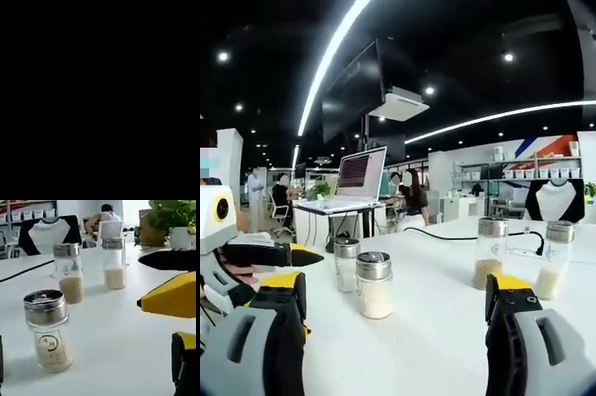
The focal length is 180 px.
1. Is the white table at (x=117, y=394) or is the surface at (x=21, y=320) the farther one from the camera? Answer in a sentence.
Of the two, the white table at (x=117, y=394) and the surface at (x=21, y=320), the farther is the surface at (x=21, y=320).
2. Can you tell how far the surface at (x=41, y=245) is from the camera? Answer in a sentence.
From the lens, the surface at (x=41, y=245) is about 46.5 inches away.
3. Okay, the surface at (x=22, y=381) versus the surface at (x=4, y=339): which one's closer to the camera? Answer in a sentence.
The surface at (x=22, y=381) and the surface at (x=4, y=339) differ in depth, and the closer of them is the surface at (x=22, y=381).
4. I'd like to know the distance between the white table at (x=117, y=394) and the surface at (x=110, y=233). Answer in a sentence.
The vector from the white table at (x=117, y=394) to the surface at (x=110, y=233) has a length of 104.7 inches.
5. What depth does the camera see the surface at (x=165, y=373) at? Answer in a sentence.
From the lens, the surface at (x=165, y=373) is about 7.1 inches away.
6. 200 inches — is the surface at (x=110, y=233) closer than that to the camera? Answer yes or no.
Yes.
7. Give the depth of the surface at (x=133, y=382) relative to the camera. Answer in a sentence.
The picture puts the surface at (x=133, y=382) at a depth of 6.9 inches.
